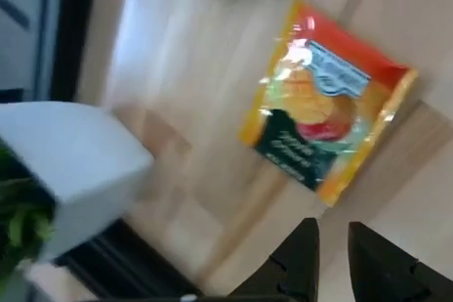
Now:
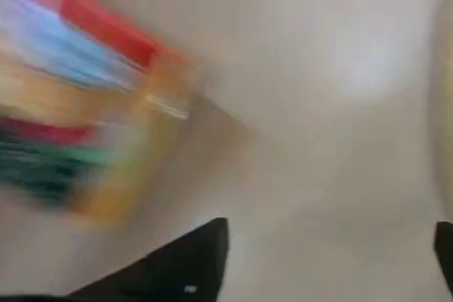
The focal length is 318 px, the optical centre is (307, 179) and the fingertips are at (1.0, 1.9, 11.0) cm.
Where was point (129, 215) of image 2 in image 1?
[343, 194]
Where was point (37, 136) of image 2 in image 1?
[313, 136]
